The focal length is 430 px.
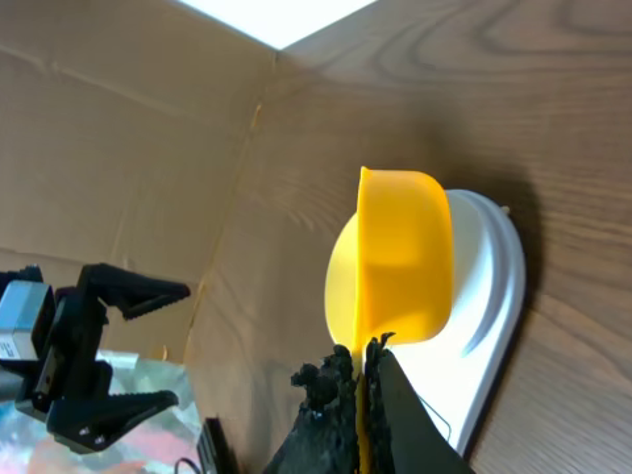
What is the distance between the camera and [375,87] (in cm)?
56.3

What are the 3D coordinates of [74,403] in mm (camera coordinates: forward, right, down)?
(315, -171, 119)

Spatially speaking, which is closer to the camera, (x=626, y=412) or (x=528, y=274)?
(x=626, y=412)

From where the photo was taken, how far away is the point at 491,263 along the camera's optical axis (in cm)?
27.7

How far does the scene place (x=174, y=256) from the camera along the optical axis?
3.453 feet

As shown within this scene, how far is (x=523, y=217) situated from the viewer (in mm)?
307

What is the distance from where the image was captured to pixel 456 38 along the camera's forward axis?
0.433m

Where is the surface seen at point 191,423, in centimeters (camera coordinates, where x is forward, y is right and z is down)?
(114.7, -32.4, 49.0)

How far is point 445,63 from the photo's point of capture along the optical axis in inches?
17.27

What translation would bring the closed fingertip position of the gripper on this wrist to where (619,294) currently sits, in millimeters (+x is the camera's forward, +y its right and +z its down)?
(140, 170, -1)

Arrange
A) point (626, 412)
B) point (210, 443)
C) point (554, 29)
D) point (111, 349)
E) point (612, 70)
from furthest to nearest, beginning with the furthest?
point (111, 349) → point (210, 443) → point (554, 29) → point (612, 70) → point (626, 412)

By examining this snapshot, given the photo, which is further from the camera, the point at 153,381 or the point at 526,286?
the point at 153,381

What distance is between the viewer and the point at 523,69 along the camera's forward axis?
34.2 cm

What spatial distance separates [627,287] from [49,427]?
38.2cm

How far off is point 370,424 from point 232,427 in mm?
713

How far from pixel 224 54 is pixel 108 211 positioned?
17.15 inches

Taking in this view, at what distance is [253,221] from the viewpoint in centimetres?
88.2

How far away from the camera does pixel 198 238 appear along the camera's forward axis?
1063mm

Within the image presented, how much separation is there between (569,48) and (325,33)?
56.4 centimetres

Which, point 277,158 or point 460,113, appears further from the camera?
point 277,158

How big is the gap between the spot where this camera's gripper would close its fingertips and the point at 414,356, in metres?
0.254

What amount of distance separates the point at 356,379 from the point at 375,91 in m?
0.527

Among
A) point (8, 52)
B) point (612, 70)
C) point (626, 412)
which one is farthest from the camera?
point (8, 52)

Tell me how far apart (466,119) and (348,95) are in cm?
28.0

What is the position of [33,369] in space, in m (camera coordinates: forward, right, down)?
(0.334, -0.210, 0.099)

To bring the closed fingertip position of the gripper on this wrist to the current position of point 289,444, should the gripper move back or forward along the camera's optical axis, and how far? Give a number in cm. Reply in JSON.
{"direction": "back", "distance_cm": 3.1}

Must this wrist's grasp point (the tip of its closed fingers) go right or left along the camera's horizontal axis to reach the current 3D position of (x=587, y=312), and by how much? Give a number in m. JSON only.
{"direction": "right", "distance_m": 0.160}
